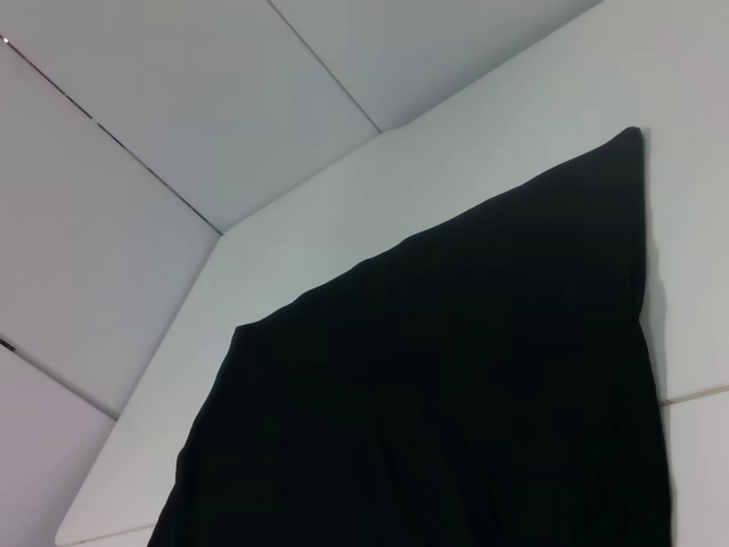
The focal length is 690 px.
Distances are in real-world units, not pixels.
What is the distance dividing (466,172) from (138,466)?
519 millimetres

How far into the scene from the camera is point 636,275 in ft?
1.520

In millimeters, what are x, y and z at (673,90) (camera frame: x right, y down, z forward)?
(252, -154, 581)

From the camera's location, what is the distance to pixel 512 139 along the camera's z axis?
2.374 ft

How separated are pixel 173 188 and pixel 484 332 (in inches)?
31.42

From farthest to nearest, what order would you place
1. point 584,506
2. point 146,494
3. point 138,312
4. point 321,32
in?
1. point 138,312
2. point 321,32
3. point 146,494
4. point 584,506

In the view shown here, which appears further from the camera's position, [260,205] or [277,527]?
[260,205]

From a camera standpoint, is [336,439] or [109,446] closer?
[336,439]

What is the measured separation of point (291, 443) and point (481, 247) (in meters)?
0.245

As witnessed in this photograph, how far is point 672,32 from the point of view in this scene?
0.645 m

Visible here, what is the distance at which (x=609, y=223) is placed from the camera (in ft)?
1.692

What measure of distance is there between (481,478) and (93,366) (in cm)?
72.8

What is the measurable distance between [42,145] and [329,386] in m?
0.663

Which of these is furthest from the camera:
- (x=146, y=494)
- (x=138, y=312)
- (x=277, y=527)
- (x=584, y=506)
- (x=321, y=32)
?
(x=138, y=312)

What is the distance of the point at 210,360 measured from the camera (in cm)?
89.4

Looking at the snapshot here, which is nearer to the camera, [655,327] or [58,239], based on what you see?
[655,327]

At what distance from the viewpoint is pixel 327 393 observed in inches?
24.87

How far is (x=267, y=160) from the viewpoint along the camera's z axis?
1096 millimetres

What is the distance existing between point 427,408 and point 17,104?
826 millimetres

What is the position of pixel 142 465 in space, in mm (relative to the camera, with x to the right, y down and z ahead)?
(-271, 226, 824)

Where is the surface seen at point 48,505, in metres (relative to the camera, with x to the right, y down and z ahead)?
(-0.414, 0.295, 0.891)

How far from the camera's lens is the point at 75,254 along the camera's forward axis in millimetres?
1025

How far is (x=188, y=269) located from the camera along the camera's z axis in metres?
1.172
